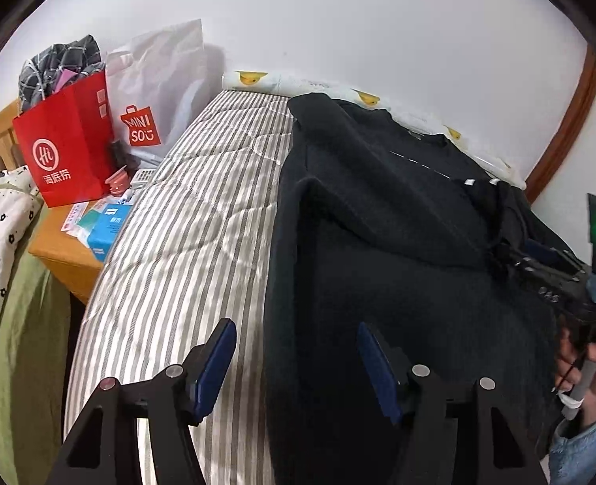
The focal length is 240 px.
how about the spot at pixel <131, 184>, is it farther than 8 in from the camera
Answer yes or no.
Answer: yes
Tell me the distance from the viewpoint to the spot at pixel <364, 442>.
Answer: ~4.1 in
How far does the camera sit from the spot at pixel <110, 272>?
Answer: ~5.9 in
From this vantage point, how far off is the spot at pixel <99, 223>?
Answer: ~11.6 in
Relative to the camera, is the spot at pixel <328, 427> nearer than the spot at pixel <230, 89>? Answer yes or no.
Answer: yes
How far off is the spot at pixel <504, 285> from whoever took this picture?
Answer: ~8.2 in
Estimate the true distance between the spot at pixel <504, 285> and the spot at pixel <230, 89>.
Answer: ~22.1 in
